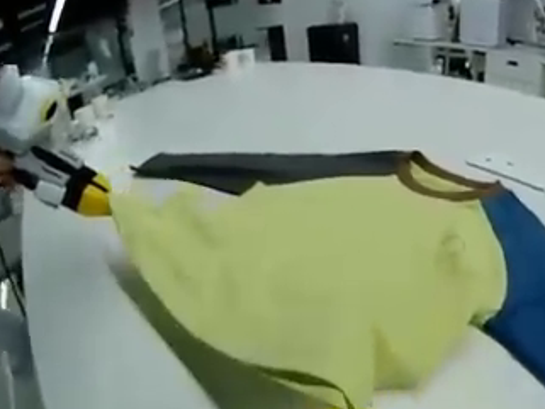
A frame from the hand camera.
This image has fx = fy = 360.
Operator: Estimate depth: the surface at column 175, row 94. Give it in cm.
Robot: about 131.9 cm
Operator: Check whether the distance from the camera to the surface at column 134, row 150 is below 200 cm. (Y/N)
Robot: Y
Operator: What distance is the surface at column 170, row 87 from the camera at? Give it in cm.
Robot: about 153.6 cm
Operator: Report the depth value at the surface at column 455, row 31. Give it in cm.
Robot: about 214.9 cm
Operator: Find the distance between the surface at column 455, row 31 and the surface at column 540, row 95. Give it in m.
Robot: about 0.788 m
